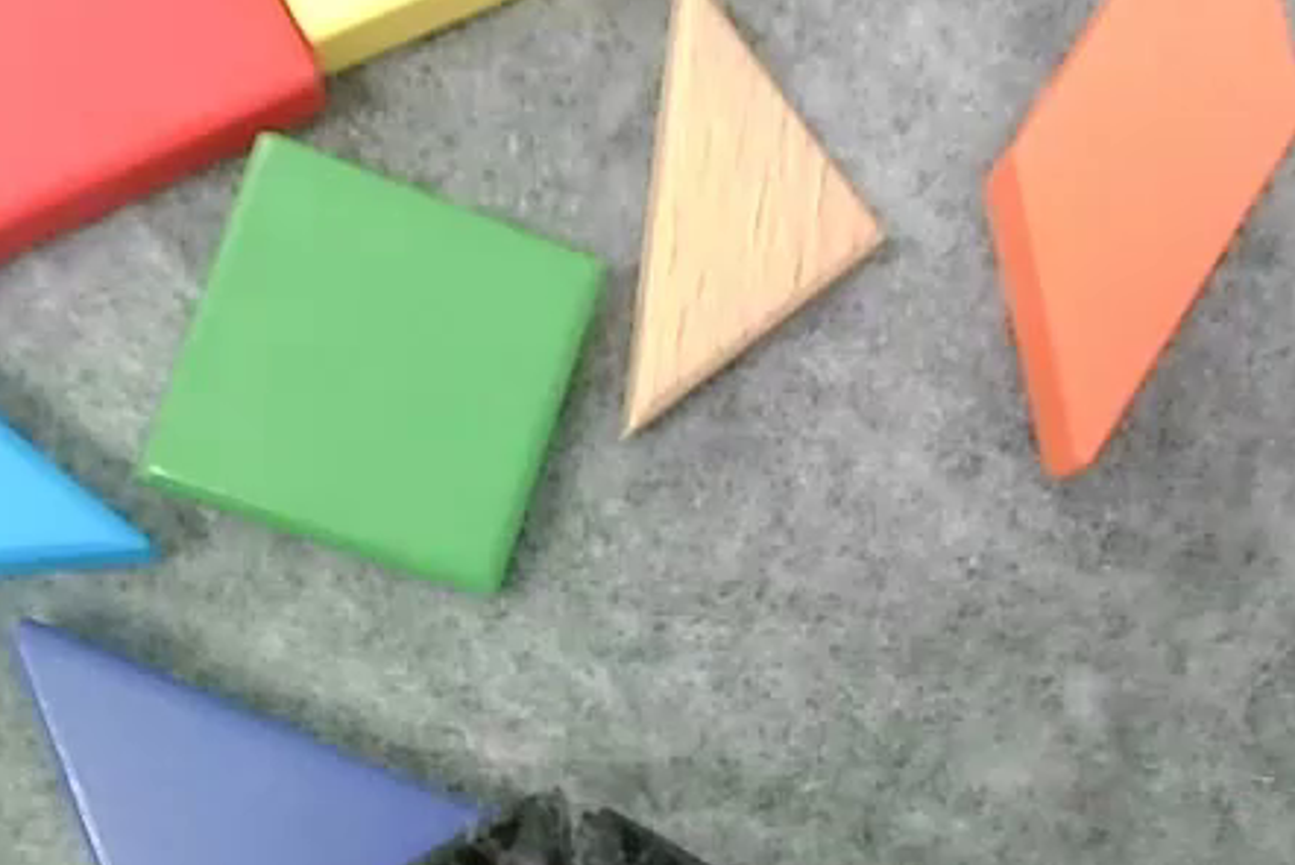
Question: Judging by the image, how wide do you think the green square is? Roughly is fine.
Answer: roughly 35mm

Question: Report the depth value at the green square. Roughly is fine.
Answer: roughly 127mm

